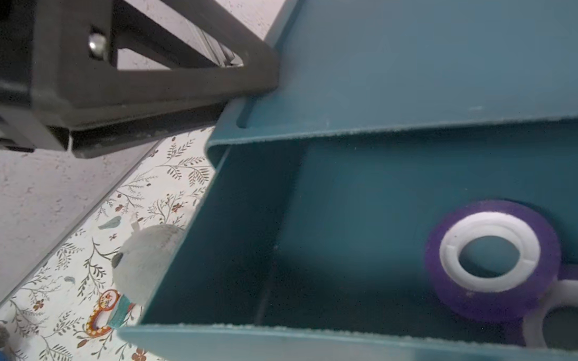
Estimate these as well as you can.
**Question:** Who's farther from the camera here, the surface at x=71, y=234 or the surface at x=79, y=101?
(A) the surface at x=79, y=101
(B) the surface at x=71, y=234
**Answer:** (B) the surface at x=71, y=234

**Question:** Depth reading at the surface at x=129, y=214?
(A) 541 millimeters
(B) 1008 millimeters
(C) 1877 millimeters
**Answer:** (A) 541 millimeters

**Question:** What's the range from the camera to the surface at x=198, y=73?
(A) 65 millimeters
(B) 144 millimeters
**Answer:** (B) 144 millimeters

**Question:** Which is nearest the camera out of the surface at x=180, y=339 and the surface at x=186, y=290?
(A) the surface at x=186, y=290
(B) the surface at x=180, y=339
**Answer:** (B) the surface at x=180, y=339

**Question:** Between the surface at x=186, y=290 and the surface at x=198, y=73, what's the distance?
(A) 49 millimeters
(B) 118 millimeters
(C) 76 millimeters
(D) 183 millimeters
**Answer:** (C) 76 millimeters

